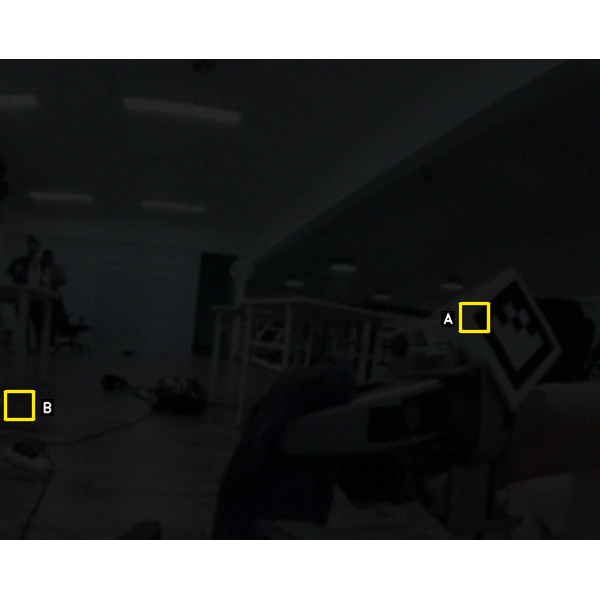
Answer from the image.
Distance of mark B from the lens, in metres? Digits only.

1.48

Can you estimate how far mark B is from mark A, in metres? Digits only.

2.22

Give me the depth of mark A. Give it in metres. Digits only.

0.20

